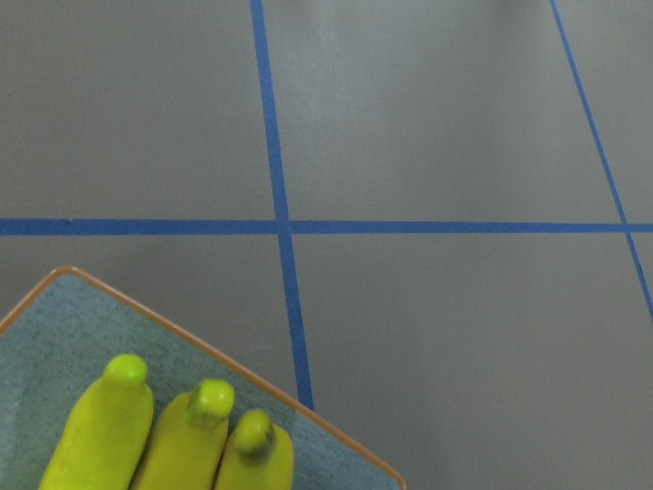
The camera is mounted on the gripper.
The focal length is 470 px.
how much further is the spot at (122, 49) than the spot at (80, 311) from the cam
around 0.109 m

Which has the larger depth value, the spot at (43, 181) or the spot at (421, 466)?
the spot at (421, 466)

Find the distance between the spot at (645, 33) and the camera.
around 0.678 m

